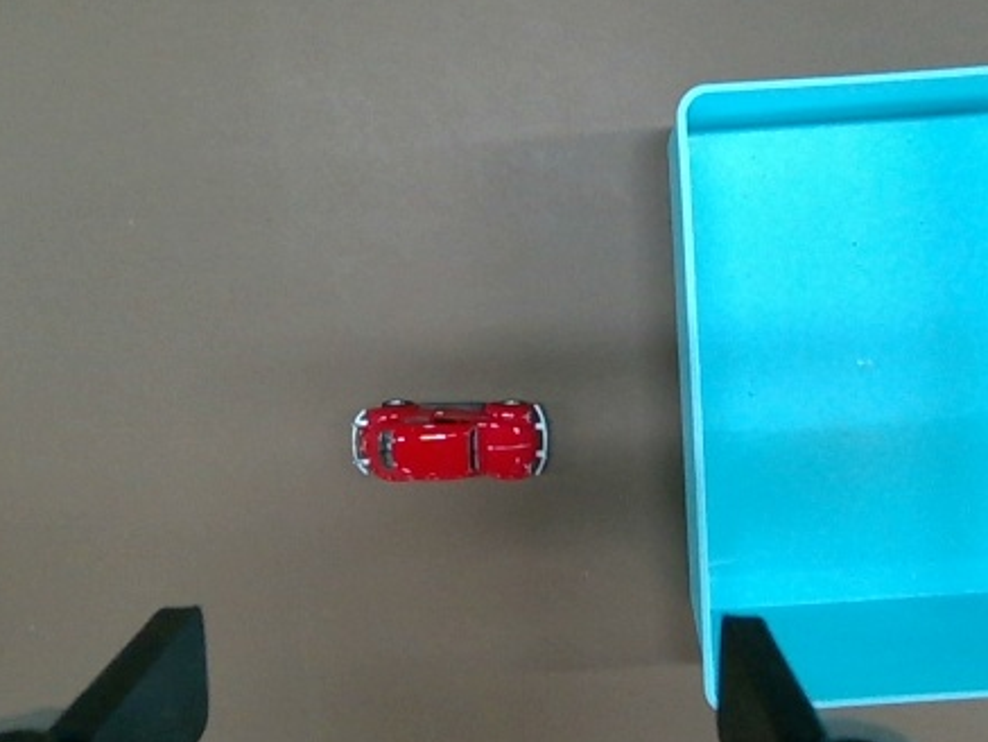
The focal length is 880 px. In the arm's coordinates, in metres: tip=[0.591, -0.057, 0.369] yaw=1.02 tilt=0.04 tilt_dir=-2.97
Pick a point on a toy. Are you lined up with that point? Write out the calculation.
Toy: pixel (403, 439)
Going straight down, the gripper lands at: (522, 366)
Offset right in the image ≈ -0.067 m
Offset up in the image ≈ -0.038 m
Image right, in the arm's axes = (cos(yaw), sin(yaw)) = (cos(1.02), sin(1.02)) = (0.523, 0.852)
Image up, in the arm's axes = (-sin(yaw), cos(yaw)) = (-0.852, 0.523)
Move = offset right × image right + offset up × image up = -0.067 × (0.523, 0.852) + (-0.038) × (-0.852, 0.523) = (-0.003, -0.077) m
New position = tip + move = (0.591, -0.057) + (-0.003, -0.077) = (0.588, -0.134) m
Length of the move = √((-0.003)² + (-0.077)²) = 0.077 m
Lined up (within 0.02 m)? 0.077 ≥ 0.02, so no
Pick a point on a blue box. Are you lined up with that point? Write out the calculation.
Blue box: pixel (932, 259)
Going straight down, the gripper lands at: (522, 366)
Offset right in the image ≈ 0.245 m
Offset up in the image ≈ 0.061 m
Image right, in the arm's axes = (cos(yaw), sin(yaw)) = (cos(1.02), sin(1.02)) = (0.523, 0.852)
Image up, in the arm's axes = (-sin(yaw), cos(yaw)) = (-0.852, 0.523)
Move = offset right × image right + offset up × image up = 0.245 × (0.523, 0.852) + 0.061 × (-0.852, 0.523) = (0.076, 0.241) m
New position = tip + move = (0.591, -0.057) + (0.076, 0.241) = (0.667, 0.184) m
Length of the move = √(0.076² + 0.241²) = 0.253 m
Lined up (within 0.02 m)? 0.253 ≥ 0.02, so no
